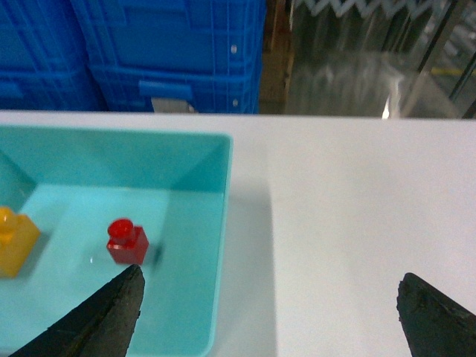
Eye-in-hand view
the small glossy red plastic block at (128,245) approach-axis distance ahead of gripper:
16.3 centimetres
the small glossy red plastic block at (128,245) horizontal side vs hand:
left
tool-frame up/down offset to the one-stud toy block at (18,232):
down 13.9 centimetres
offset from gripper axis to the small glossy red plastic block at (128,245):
left 13.0 centimetres; down 14.2 centimetres
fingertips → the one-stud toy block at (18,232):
34.1 centimetres
